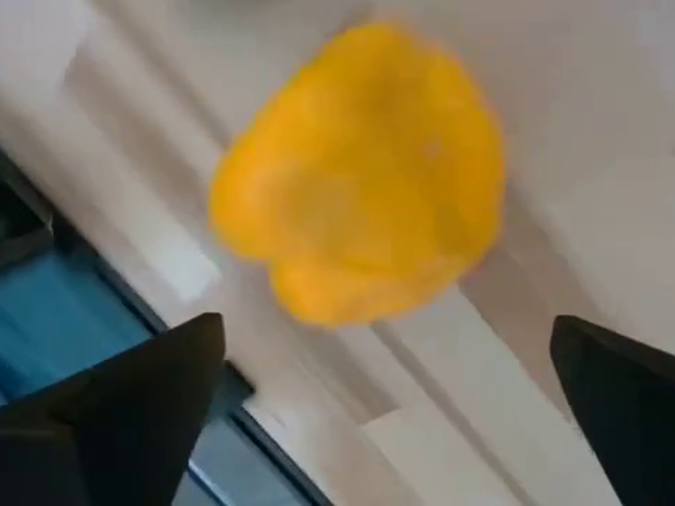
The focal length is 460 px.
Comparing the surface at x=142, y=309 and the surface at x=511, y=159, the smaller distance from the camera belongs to the surface at x=511, y=159.
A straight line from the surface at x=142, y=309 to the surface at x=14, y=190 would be 3 in long.
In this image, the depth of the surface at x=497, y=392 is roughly 8 in.
